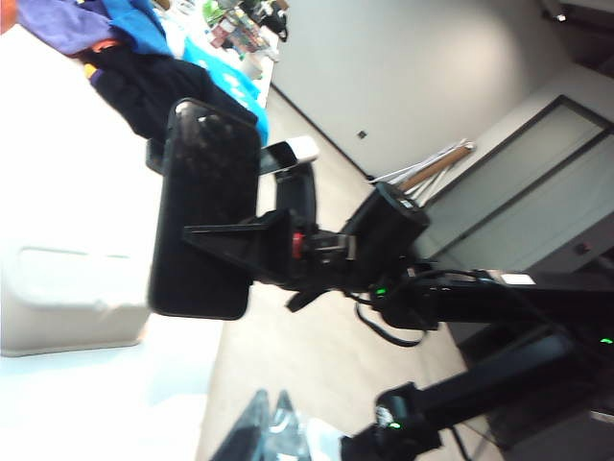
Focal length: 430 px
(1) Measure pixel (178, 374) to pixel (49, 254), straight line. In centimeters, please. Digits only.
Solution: 18.7
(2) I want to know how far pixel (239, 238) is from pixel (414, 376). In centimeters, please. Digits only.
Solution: 280.3
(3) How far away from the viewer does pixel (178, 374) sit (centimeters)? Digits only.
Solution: 49.1
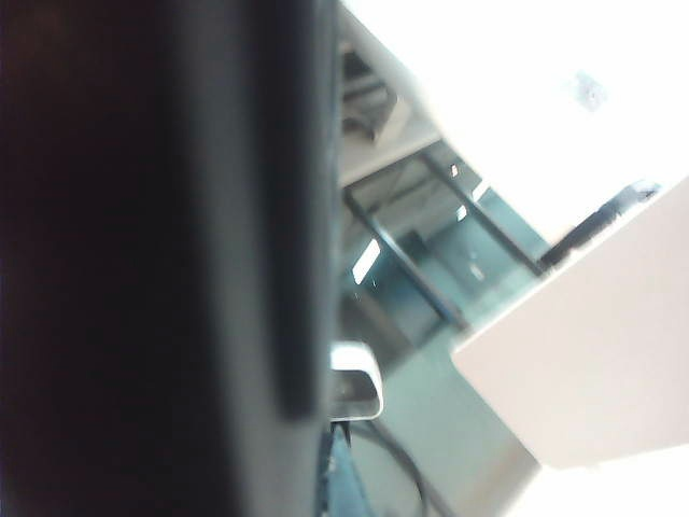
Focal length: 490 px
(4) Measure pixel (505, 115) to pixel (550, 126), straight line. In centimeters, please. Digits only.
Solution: 31.6
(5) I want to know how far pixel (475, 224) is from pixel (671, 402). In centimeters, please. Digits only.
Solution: 395.2
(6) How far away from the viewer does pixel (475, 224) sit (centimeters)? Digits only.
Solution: 456.2
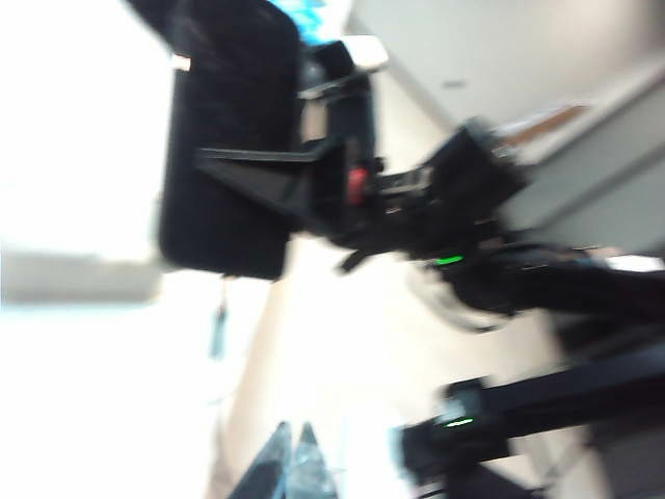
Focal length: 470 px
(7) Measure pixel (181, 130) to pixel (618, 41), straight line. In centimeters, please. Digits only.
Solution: 425.9
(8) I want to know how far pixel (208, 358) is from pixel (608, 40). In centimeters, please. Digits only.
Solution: 415.7
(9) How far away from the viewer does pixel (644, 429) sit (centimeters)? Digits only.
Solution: 271.8
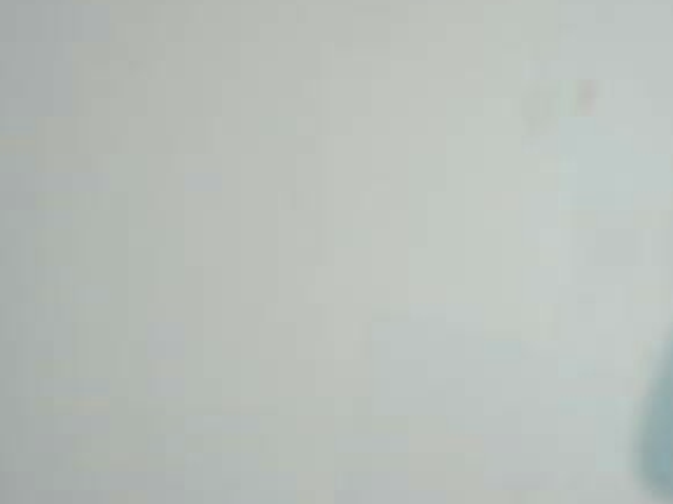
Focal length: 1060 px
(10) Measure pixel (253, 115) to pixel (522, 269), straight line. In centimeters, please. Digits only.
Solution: 6.9
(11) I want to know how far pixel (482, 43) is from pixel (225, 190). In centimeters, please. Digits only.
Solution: 6.5
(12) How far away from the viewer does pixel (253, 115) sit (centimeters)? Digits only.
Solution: 20.0
